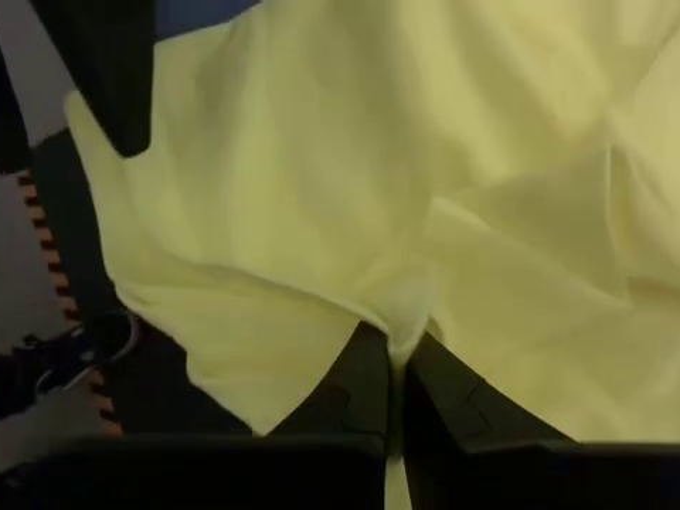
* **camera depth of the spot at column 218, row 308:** 15cm.
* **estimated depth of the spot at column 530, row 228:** 14cm.
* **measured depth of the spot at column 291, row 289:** 14cm.
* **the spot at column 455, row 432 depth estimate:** 6cm.
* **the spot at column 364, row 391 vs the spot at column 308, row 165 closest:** The spot at column 364, row 391.
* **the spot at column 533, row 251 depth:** 14cm.
